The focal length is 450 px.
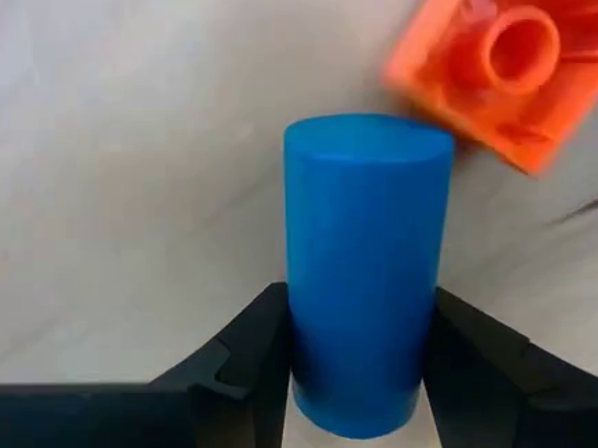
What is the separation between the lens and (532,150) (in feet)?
0.271

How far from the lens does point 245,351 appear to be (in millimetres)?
69

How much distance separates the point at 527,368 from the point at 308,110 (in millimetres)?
67

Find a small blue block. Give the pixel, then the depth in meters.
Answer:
(366, 250), 0.074 meters

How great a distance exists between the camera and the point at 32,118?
97 millimetres

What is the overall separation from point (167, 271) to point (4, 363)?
2.12 inches

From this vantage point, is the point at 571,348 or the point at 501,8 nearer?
the point at 501,8

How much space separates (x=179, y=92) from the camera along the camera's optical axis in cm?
9.7

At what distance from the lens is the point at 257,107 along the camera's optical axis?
99 mm

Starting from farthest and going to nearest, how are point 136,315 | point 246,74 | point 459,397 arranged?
point 136,315 → point 246,74 → point 459,397

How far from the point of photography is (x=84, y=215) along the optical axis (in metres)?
0.106

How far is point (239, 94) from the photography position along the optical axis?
0.322 feet

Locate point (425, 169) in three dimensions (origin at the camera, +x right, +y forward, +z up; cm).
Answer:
(2.0, 7.1, 0.9)

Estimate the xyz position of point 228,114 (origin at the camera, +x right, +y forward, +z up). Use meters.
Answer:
(-0.016, 0.100, 0.024)

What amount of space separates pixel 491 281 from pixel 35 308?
0.120 meters

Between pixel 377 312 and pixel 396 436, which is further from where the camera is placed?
pixel 396 436

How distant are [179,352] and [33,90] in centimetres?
7.3

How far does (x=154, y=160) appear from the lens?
102 mm

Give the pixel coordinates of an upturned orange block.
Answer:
(517,58)
